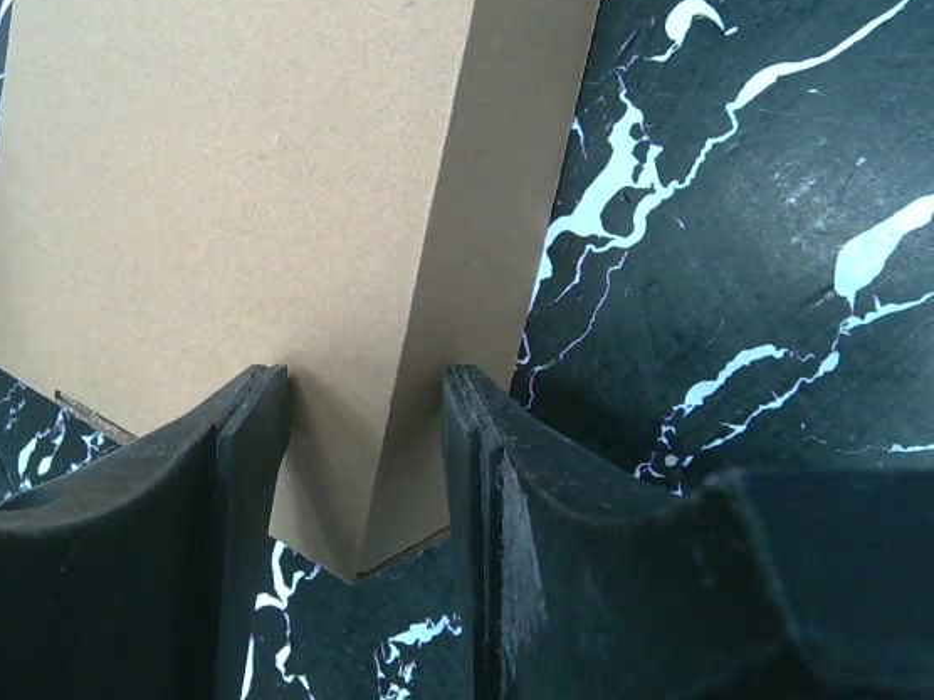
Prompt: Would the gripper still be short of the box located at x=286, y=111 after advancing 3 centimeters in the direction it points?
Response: yes

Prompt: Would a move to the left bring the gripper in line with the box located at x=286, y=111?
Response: yes

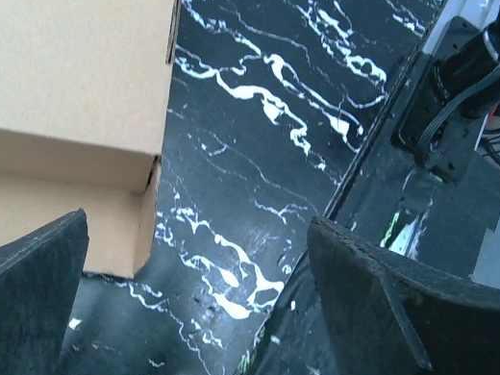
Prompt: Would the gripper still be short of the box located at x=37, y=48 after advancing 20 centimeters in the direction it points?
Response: no

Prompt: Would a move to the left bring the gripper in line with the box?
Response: yes

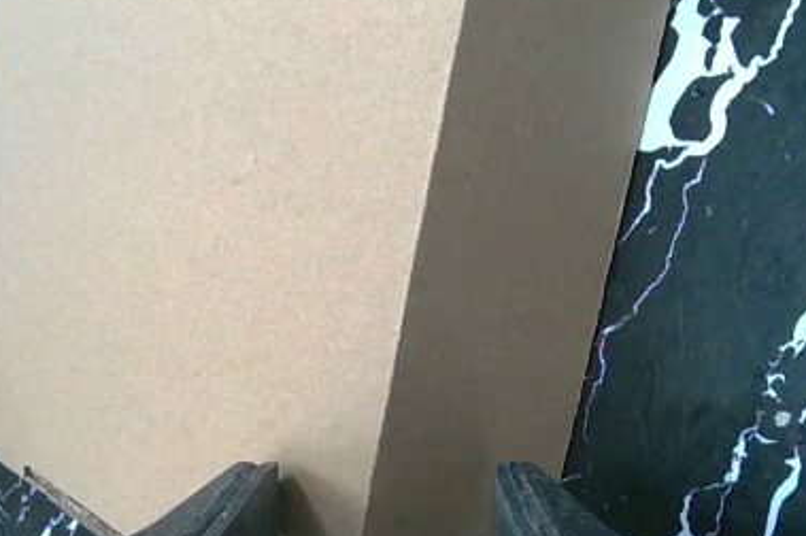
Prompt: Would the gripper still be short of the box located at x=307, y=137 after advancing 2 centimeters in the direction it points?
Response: yes

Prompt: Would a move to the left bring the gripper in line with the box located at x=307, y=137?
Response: yes

